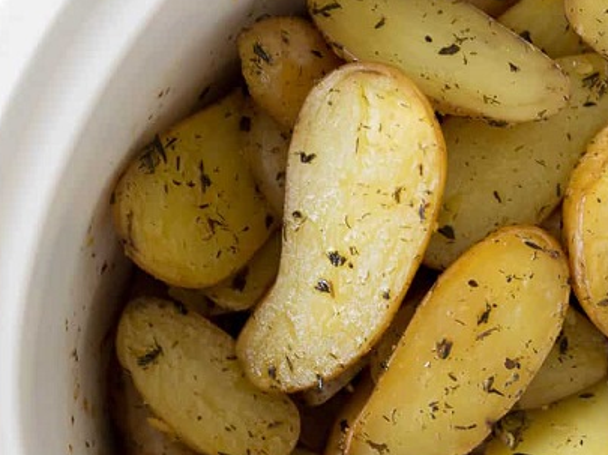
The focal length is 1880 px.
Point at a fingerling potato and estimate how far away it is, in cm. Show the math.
Location: (347, 225)
Opposite edges: (293, 391), (395, 72)
Span in pixels = √((395 − 293)² + (391 − 72)²) = 335 px
Physical span ≈ 7.2 cm
Distance = focal length × physical span ÷ span in pixels = 1880 × 7.2 ÷ 335 = 40.4 cm
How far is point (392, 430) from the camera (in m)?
0.41
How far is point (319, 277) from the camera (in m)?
0.41
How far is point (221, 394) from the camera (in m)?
0.43
